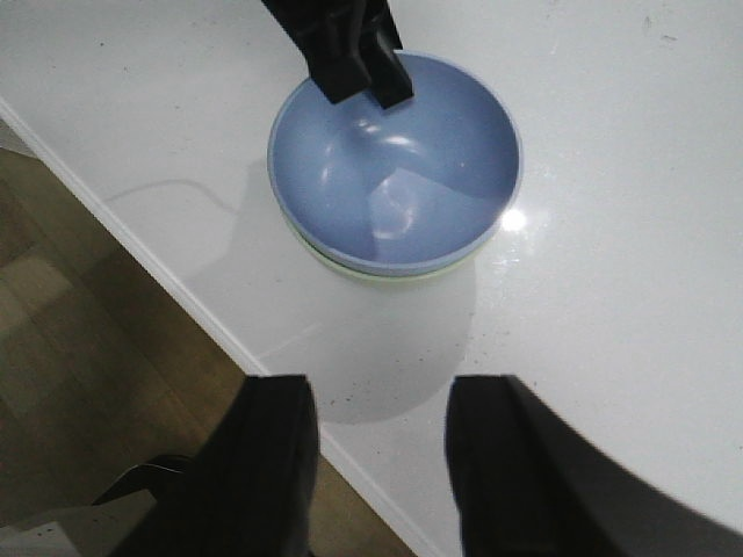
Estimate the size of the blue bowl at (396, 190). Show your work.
Actual size ≈ 13.7 cm
Edge pixels: (279, 203), (515, 131)
Size in pixels = √((515 - 279)² + (203 - 131)²) = 247 px
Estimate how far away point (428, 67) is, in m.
0.33
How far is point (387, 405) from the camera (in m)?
0.33
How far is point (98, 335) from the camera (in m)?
1.23
